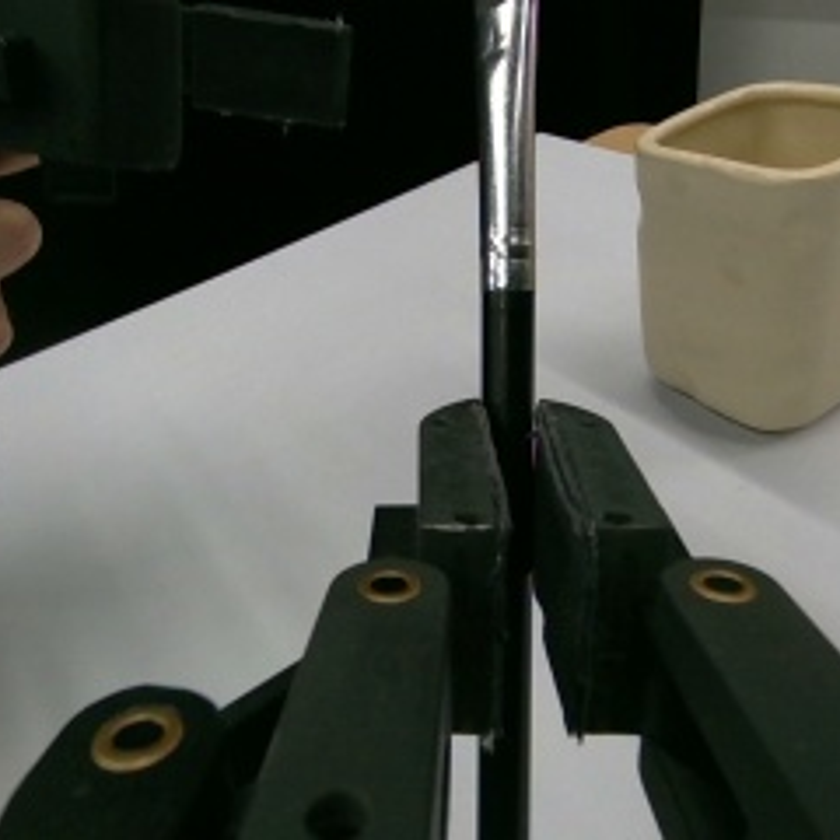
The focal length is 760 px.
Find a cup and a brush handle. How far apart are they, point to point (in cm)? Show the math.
Cup: at (789, 246), depth ≈ 24.0 cm
Brush handle: at (509, 351), depth ≈ 8.6 cm
Gap in the image plane ≈ 11.2 cm
Depth gap = 24.0 - 8.6 = 15.4 cm
Distance = √(gap in the image plane² + depth gap²) = √(11.2² + 15.4²) = 19.0 cm
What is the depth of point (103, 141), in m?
0.104
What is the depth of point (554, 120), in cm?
125.4
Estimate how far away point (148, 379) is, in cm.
42.6
